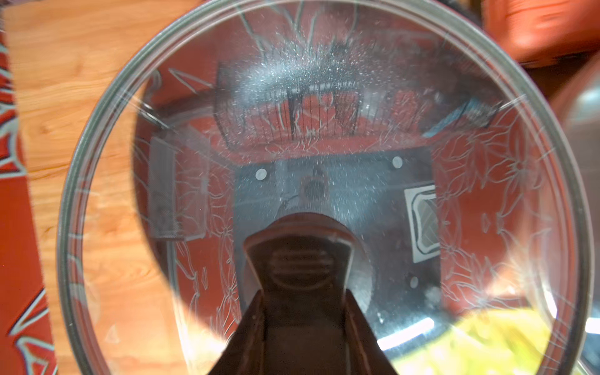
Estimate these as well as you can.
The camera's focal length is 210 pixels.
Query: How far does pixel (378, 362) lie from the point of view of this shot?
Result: Approximately 6.1 cm
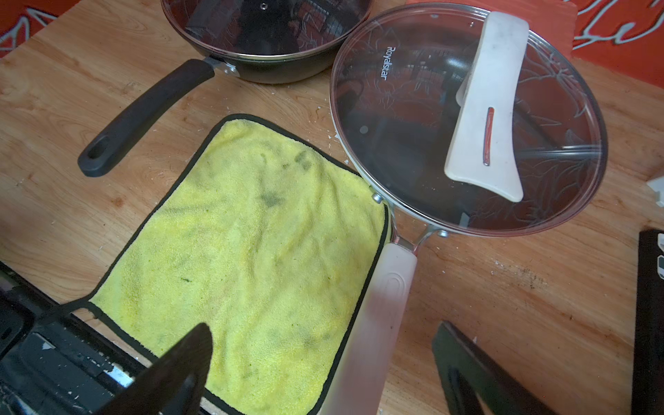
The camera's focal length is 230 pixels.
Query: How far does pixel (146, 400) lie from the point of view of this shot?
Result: Approximately 6.4 cm
